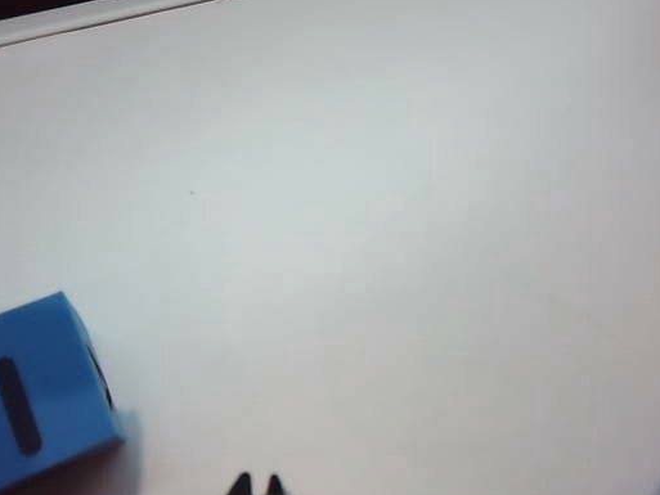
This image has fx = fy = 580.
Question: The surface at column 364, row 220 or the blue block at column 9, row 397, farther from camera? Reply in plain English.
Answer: The surface at column 364, row 220 is more distant.

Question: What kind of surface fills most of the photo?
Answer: A plain, pale, smooth surface

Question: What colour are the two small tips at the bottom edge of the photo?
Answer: The two small tips are black.

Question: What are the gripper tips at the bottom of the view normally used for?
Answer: They are normally used for grasping and holding objects.

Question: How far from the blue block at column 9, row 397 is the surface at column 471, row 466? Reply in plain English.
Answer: Best guess: 18.5 centimetres.

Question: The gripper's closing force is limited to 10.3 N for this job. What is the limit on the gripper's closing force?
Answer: The closing force is limited to 10.3 N.

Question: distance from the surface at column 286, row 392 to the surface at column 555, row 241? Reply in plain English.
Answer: Close to 16.3 centimetres.

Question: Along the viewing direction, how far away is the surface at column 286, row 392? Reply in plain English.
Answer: I'd estimate 24.8 centimetres.

